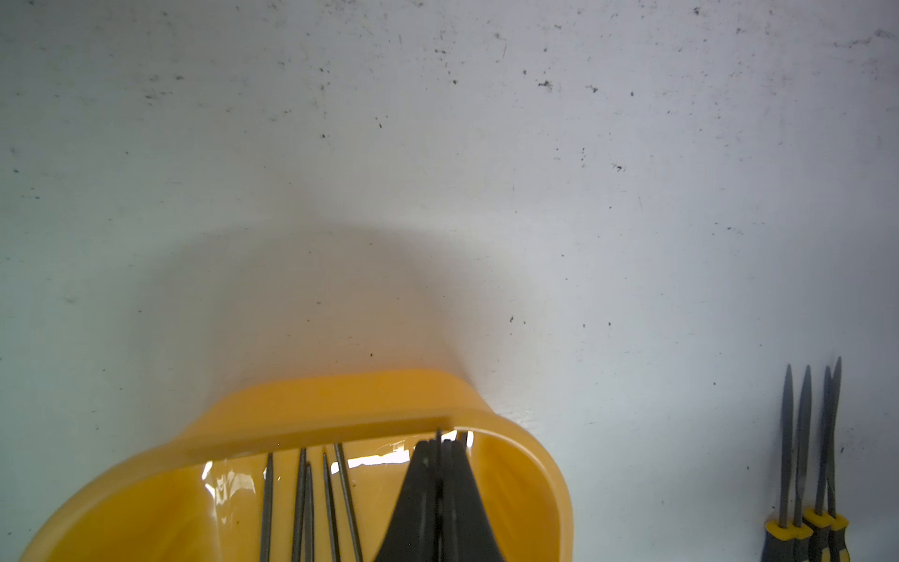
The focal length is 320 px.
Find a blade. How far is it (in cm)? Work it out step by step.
Position in the image: (803, 424)
Edge pixels: (797, 527), (807, 365)
Span in the image = √((807 - 797)² + (527 - 365)²) = 162 px
Real span ≈ 11.8 cm
Depth = focal length × real span / span in the image = 320 × 11.8 / 162 = 23.3 cm
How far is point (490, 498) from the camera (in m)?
0.16
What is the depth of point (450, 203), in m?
0.16
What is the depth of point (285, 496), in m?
0.15
